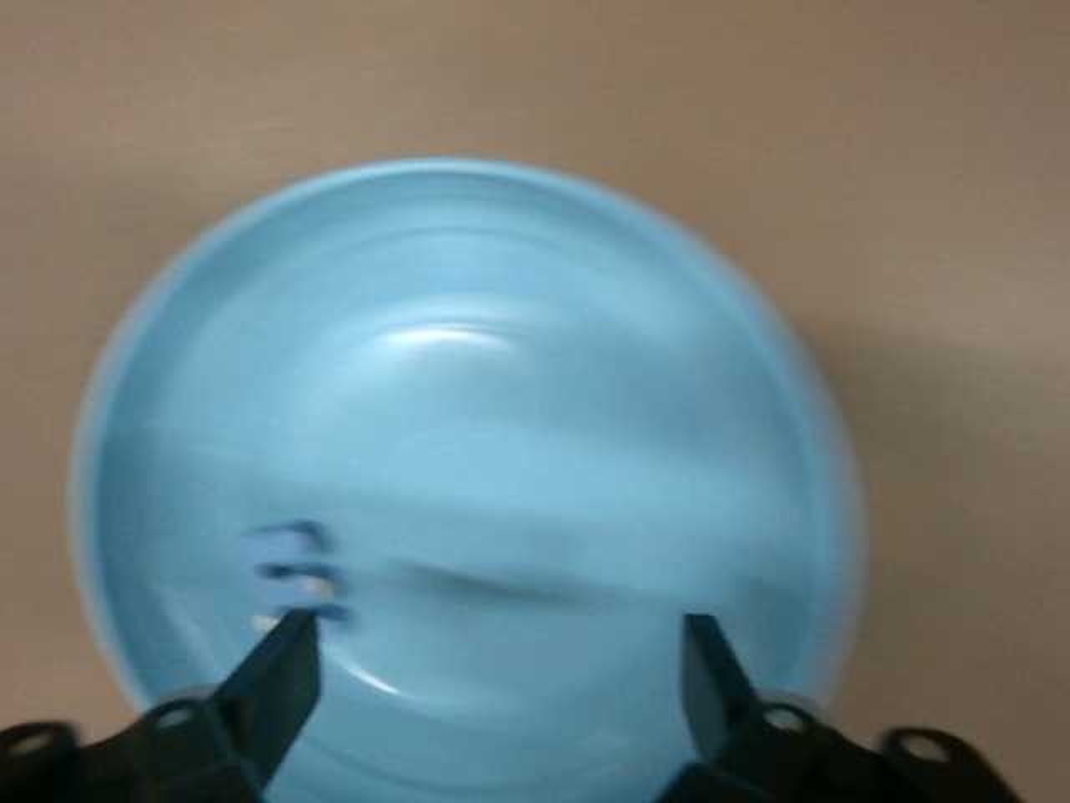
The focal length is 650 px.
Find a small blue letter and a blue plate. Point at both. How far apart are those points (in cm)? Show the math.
Small blue letter: pixel (293, 569), depth ≈ 18.9 cm
Blue plate: pixel (502, 268), depth ≈ 17.1 cm
Difference across the image ≈ 10.5 cm
Depth difference = 18.9 - 17.1 = 1.8 cm
Straight-line distance = sqrt(difference across the image^2 + depth difference^2) = sqrt(10.5^2 + 1.8^2) = 10.7 cm
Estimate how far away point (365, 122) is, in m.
0.17
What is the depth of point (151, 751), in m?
0.10
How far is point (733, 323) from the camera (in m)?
0.16
